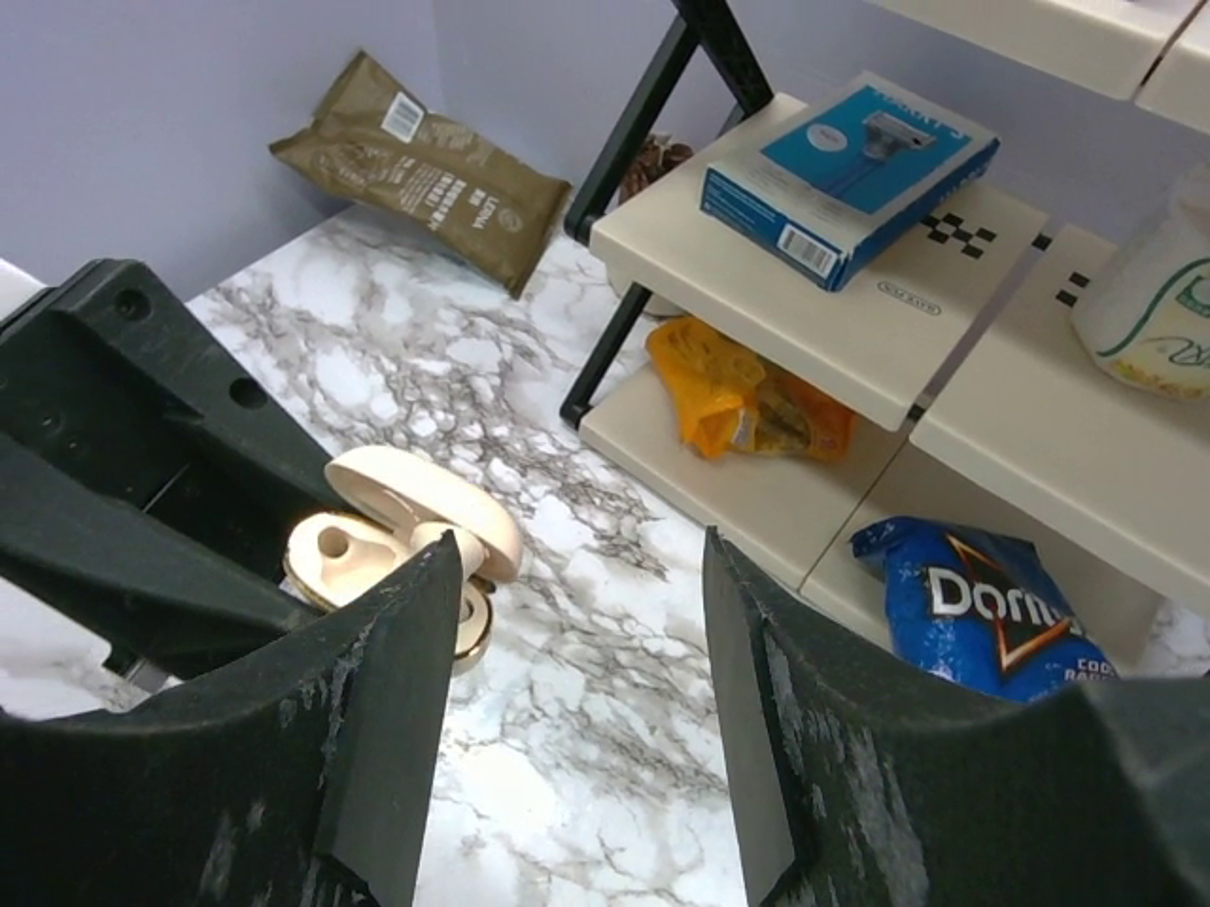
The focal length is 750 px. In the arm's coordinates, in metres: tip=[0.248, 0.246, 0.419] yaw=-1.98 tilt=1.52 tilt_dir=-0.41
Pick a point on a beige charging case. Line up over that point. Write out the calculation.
Beige charging case: pixel (413, 501)
Going straight down, the gripper lands at: (558, 874)
Gap right in the picture ≈ -0.038 m
Gap up in the picture ≈ 0.022 m
Picture right, in the arm's axes = (cos(yaw), sin(yaw)) = (cos(-1.98), sin(-1.98)) = (-0.398, -0.917)
Picture up, in the arm's axes = (-sin(yaw), cos(yaw)) = (0.917, -0.398)
Move = gap right · picture right + gap up · picture up = -0.038 · (-0.398, -0.917) + 0.022 · (0.917, -0.398) = (0.035, 0.026) m
Goal = tip + move = (0.248, 0.246) + (0.035, 0.026) = (0.283, 0.272) m
Length of the move = √(0.035² + 0.026²) = 0.044 m
Already lined up (within 0.02 m)? 0.044 ≥ 0.02, so no
